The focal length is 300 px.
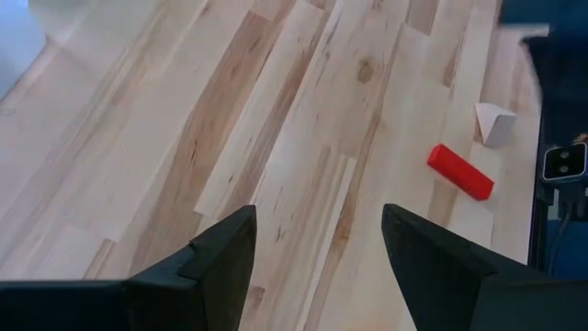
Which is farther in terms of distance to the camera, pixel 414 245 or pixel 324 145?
pixel 324 145

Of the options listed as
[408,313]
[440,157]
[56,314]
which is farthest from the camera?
[440,157]

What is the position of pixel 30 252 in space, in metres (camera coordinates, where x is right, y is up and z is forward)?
(-0.208, -0.066, 0.231)

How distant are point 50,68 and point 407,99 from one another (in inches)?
14.38

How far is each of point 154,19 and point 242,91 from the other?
0.381 ft

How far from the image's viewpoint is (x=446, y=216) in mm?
323

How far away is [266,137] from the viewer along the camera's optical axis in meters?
0.30

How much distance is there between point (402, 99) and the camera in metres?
0.35

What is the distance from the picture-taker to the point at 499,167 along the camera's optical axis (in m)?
0.36

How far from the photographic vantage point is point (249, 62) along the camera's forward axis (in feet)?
1.04

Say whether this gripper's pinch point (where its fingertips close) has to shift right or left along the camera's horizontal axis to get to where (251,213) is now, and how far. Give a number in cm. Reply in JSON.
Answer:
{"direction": "left", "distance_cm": 2.5}

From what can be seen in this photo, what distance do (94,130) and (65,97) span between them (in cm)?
4.0

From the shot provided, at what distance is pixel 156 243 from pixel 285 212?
115 millimetres

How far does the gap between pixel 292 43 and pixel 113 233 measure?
26.0cm

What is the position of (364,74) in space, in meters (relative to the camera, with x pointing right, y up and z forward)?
(0.079, 0.109, 0.347)

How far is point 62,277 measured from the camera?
231 millimetres

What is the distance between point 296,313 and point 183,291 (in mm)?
240

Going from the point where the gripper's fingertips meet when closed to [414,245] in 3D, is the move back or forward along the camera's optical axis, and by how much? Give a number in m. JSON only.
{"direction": "back", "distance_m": 0.027}

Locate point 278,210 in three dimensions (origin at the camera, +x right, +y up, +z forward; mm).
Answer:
(-16, -40, 284)

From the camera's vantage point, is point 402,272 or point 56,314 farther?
point 402,272

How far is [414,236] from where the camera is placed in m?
0.08

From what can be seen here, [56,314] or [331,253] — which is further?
[331,253]

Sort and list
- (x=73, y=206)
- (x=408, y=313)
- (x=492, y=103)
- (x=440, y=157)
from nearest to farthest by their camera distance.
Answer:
(x=73, y=206) → (x=408, y=313) → (x=440, y=157) → (x=492, y=103)

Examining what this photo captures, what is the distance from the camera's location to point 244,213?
0.10 metres

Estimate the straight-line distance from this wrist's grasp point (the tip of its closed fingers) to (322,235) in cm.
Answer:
18.5

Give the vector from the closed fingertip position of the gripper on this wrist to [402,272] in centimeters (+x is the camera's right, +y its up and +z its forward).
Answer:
(2.2, -1.3, -1.9)

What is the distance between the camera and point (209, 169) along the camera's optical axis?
279mm
